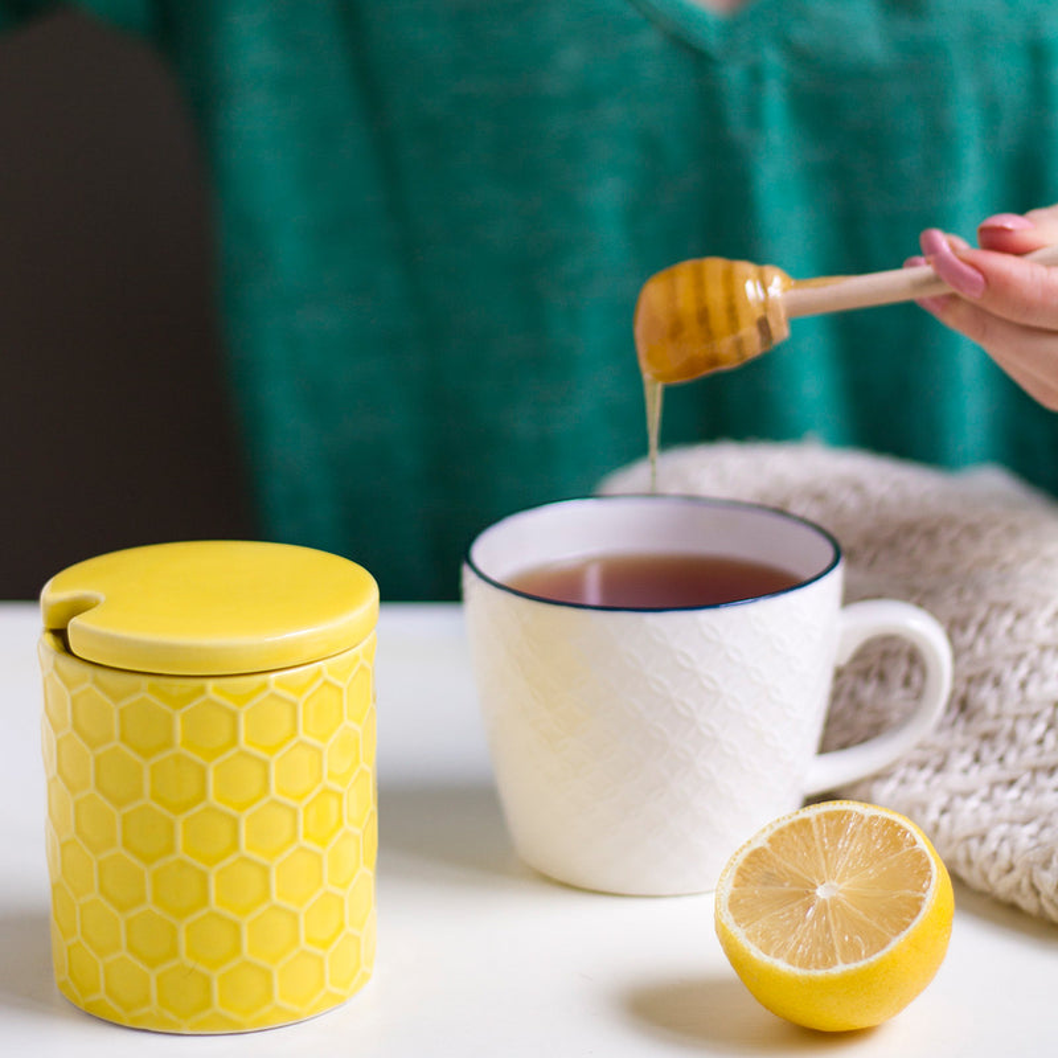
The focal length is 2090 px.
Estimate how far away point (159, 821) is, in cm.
46.6
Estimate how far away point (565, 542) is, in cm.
60.0
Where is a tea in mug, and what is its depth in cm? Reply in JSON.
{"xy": [652, 579], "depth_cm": 60.1}
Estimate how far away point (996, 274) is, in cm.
56.3
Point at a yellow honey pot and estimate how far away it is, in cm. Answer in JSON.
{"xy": [210, 783], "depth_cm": 46.5}
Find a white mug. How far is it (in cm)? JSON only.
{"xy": [669, 691], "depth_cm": 52.0}
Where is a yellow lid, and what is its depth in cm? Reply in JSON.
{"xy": [210, 606], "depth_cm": 47.6}
